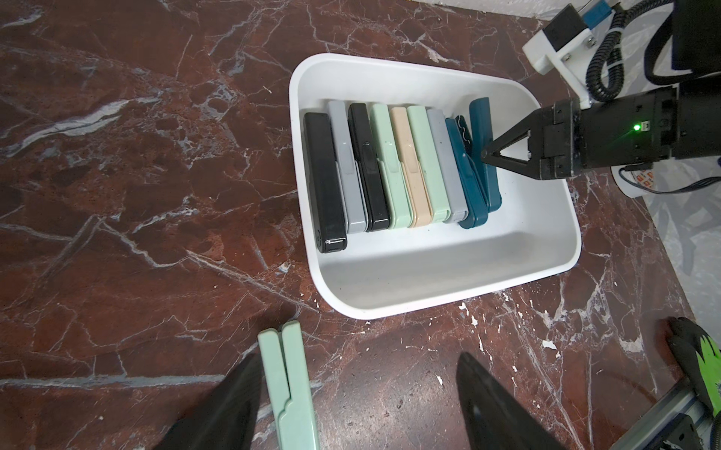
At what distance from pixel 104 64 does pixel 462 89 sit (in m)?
0.405

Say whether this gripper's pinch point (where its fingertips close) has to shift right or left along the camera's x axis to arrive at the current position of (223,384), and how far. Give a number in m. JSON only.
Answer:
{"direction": "left", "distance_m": 0.042}

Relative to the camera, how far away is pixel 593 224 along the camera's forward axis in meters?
0.457

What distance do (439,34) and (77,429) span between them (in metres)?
0.624

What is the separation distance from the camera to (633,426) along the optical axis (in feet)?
1.246

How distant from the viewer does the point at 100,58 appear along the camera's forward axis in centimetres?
25.4

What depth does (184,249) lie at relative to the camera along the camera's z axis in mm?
242

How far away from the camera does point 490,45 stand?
1.555 ft

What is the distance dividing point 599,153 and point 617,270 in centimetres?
35.7

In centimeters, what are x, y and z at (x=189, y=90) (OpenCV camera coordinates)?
(-18.6, -13.7, 27.6)

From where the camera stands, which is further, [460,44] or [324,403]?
[460,44]

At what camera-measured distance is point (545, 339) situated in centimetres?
36.2

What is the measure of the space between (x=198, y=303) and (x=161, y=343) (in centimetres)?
4.0

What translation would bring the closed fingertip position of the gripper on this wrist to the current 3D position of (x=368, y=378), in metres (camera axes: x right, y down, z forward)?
(0.011, 0.106, 0.176)

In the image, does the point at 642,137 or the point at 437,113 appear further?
the point at 437,113

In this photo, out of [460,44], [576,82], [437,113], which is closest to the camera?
[576,82]

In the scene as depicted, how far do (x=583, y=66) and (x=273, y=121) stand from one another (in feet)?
1.049

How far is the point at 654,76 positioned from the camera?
0.683 feet

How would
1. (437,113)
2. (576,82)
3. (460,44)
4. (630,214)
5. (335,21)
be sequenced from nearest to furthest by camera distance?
(576,82) < (437,113) < (335,21) < (460,44) < (630,214)

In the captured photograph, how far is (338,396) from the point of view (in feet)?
0.847

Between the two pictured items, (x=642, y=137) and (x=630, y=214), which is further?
(x=630, y=214)

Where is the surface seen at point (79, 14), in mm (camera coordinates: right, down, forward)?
(-285, -200, 257)

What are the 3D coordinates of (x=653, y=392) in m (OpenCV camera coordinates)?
(0.482, 0.258, 0.411)

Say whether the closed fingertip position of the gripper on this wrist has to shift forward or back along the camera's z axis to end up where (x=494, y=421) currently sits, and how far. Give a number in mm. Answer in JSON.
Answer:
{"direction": "back", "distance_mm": 26}

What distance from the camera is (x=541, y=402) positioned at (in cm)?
33.6

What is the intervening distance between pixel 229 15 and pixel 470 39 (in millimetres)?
397

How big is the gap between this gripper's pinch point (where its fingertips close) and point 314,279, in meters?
0.116
